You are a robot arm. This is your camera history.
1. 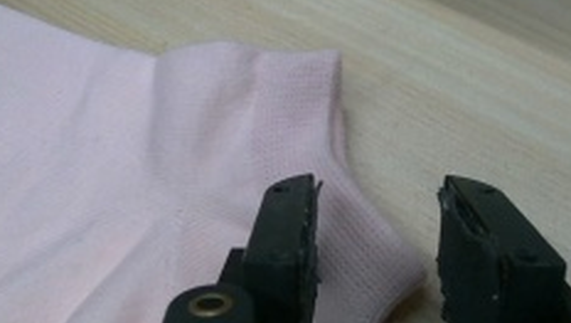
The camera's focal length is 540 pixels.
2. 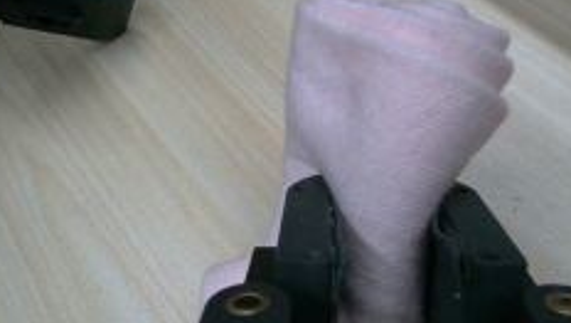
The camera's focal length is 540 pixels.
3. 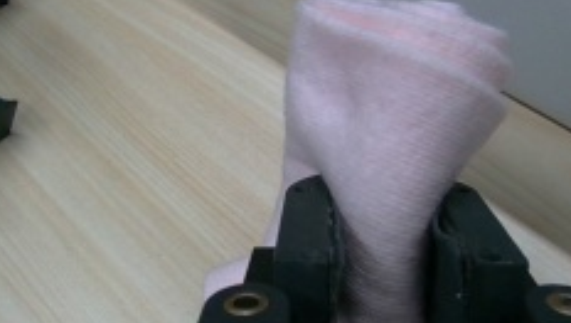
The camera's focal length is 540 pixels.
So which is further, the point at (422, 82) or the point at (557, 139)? point at (557, 139)
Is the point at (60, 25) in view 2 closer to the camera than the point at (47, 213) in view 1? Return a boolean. false
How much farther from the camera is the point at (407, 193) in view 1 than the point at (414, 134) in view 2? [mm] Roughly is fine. 42
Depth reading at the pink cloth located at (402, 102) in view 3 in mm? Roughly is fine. 84
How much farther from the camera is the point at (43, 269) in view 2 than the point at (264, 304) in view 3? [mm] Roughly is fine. 104
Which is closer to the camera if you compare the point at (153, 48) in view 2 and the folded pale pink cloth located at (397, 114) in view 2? folded pale pink cloth located at (397, 114) in view 2
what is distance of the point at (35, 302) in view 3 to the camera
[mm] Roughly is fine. 209
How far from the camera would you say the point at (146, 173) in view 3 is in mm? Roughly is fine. 227
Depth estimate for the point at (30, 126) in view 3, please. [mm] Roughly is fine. 254
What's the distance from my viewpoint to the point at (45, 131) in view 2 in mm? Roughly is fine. 197
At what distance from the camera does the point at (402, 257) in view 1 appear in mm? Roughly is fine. 114
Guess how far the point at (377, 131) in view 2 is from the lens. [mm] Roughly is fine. 86
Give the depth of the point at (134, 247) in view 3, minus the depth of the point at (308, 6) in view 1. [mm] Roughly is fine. 53
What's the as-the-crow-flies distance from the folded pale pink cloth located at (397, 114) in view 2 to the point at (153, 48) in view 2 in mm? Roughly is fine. 136
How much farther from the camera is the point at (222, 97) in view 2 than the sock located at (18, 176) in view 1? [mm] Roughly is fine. 41
